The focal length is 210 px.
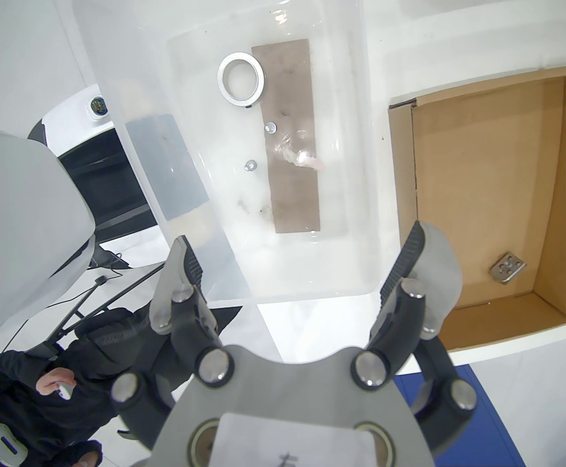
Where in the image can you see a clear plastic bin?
[141,159]

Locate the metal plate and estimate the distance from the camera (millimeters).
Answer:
(507, 267), 279 millimeters

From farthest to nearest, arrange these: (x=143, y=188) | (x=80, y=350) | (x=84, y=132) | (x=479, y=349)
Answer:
(x=80, y=350) > (x=84, y=132) > (x=479, y=349) > (x=143, y=188)

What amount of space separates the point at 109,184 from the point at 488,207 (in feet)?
2.913

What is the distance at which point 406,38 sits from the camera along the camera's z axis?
20.3 cm

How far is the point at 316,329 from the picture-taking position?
36.9 centimetres

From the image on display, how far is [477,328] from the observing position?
289mm

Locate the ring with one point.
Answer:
(241, 80)

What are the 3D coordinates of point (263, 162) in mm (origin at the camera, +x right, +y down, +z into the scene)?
(-33, -74, 259)

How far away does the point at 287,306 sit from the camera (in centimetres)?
35.0

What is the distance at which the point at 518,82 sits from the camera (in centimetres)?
15.2

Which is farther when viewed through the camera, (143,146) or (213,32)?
(213,32)

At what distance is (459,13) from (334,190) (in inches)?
8.38

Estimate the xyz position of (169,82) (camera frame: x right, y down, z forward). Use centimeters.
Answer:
(-13.8, -15.8, 22.6)

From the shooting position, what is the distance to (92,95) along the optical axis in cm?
54.0

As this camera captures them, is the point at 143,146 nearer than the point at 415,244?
No

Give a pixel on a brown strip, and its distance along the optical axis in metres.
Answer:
(291, 132), 0.245 metres

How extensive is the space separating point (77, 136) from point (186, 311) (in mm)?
858

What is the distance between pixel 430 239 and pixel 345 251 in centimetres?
21.5

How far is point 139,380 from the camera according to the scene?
2.49 inches

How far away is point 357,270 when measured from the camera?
31.5 cm
